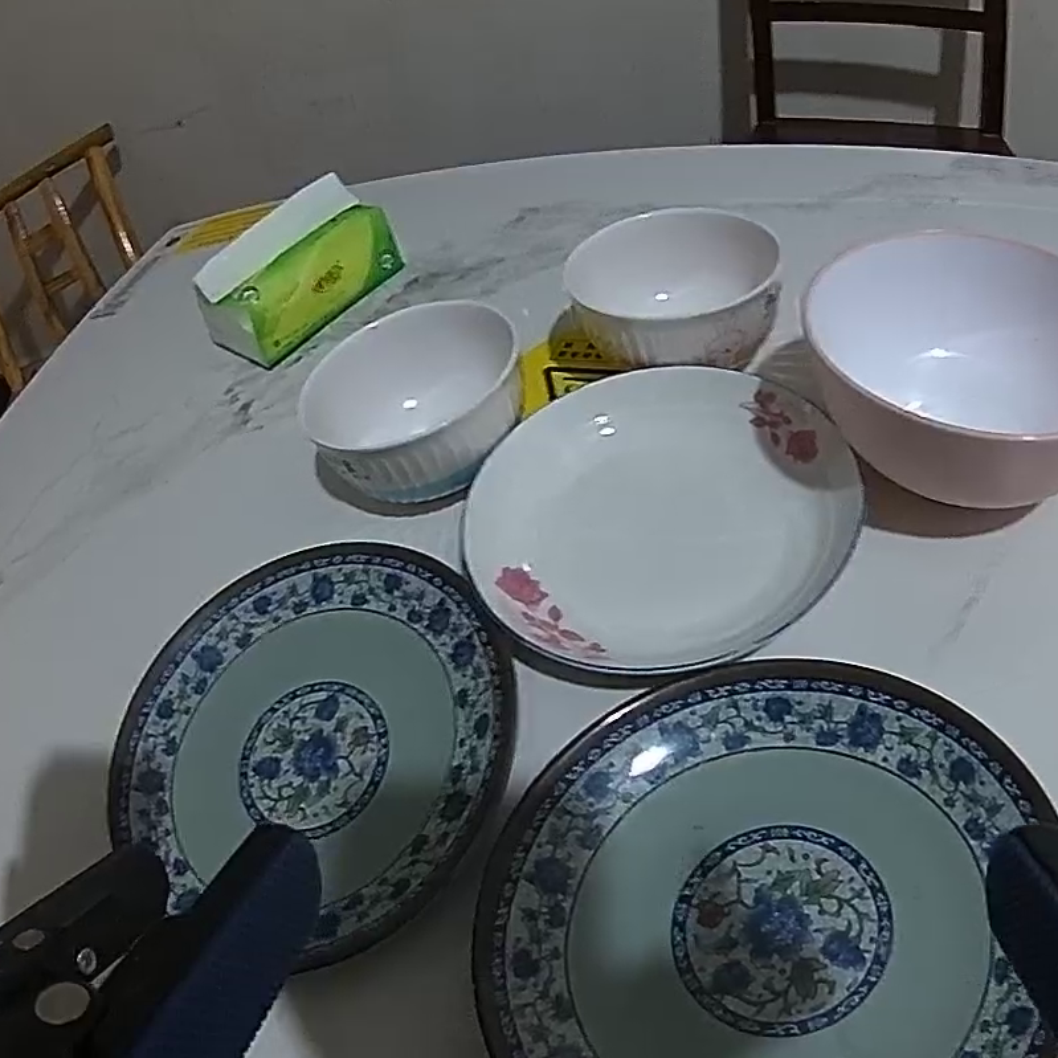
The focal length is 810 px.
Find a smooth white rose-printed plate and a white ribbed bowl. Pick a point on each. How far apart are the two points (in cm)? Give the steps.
Smooth white rose-printed plate: pixel (660, 522), depth ≈ 36.9 cm
White ribbed bowl: pixel (416, 396), depth ≈ 42.4 cm
Difference in the image plane ≈ 15.2 cm
Depth difference = 42.4 - 36.9 = 5.5 cm
Distance = √(difference in the image plane² + depth difference²) = √(15.2² + 5.5²) = 16.2 cm
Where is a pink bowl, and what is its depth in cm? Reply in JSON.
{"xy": [983, 372], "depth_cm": 37.5}
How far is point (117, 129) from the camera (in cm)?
113.0
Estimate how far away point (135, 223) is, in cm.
130.3
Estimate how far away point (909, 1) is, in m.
0.90
